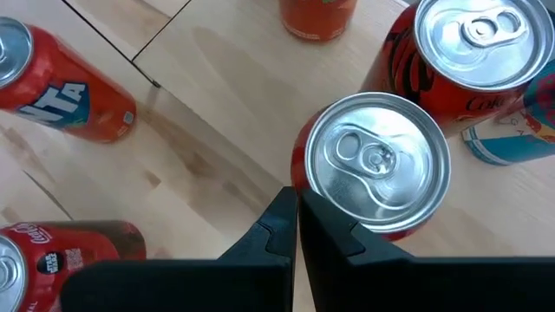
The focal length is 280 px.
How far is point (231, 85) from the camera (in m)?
0.25
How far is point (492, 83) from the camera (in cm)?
10.9
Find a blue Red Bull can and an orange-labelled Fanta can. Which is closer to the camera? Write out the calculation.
Blue Red Bull can: at (512, 139), depth: about 18.1 cm
Orange-labelled Fanta can: at (315, 18), depth: about 21.7 cm
Compare the depths: 18.1 < 21.7
Closer to the camera: blue Red Bull can
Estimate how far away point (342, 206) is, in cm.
10.2
